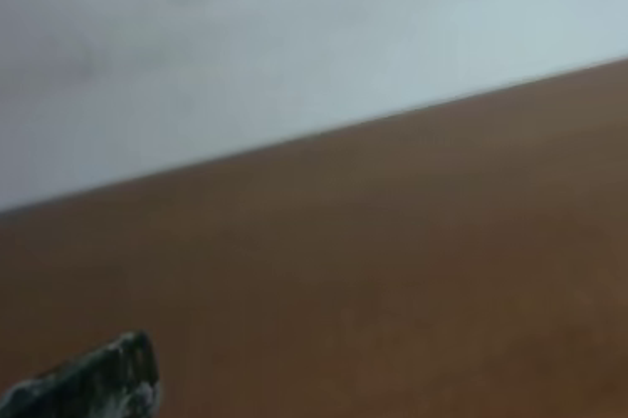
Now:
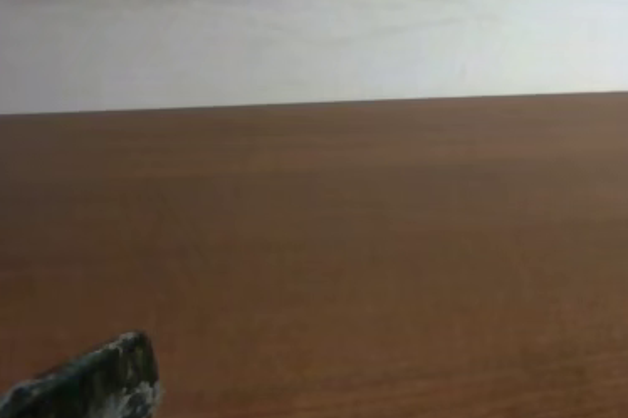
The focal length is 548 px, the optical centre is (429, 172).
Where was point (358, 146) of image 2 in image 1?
[305, 172]
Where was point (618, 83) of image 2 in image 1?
[555, 62]
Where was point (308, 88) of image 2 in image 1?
[248, 122]
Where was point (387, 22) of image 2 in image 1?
[314, 43]
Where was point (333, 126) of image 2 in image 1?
[278, 156]
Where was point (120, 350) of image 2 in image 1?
on the gripper
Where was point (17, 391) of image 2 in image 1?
on the gripper
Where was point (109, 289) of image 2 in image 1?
hidden
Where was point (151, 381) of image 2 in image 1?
on the gripper
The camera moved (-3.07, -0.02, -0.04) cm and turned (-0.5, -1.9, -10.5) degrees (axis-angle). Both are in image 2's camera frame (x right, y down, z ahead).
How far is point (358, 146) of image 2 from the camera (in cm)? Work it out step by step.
Same point in image 1: (305, 172)
Lens distortion: small
With the camera's turn undone = (305, 172) rotated by (0.5, 1.9, 10.5) degrees = (326, 146)
Shift in x = 326 - 358 = -32 px
Pixels from centre = 326 - 429 = -103 px
Depth = (focal length * move right - pixels from centre * move ahead) / shift = (548 * (-3.07) - (-103) * (-0.04)) / (-32) = (-1682.36 - 4.12) / (-32) = -1686.48 / (-32) = 52.7 cm
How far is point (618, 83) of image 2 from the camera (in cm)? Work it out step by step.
Same point in image 1: (555, 62)
Lens distortion: small
With the camera's turn undone = (555, 62) rotated by (0.5, 1.9, 10.5) degrees = (593, 83)
Shift in x = 593 - 618 = -25 px
Pixels from centre = 593 - 429 = 164 px
Depth = (focal length * move right - pixels from centre * move ahead) / shift = (548 * (-3.07) - 164 * (-0.04)) / (-25) = (-1682.36 - (-6.56)) / (-25) = -1675.8 / (-25) = 67.0 cm
